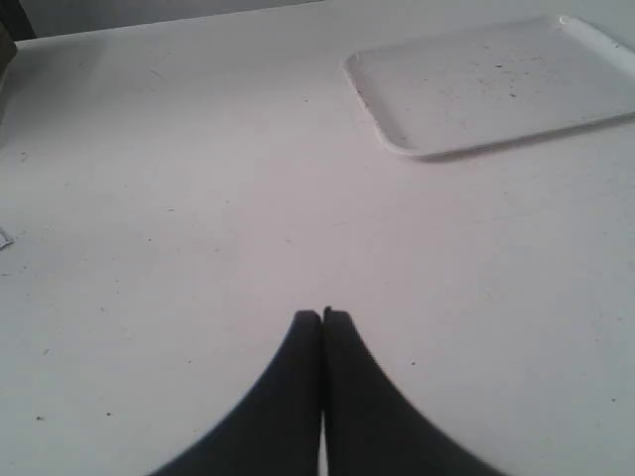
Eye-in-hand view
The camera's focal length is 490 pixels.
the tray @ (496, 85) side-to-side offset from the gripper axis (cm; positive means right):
16.5
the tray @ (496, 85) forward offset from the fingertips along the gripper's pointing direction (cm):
36.6
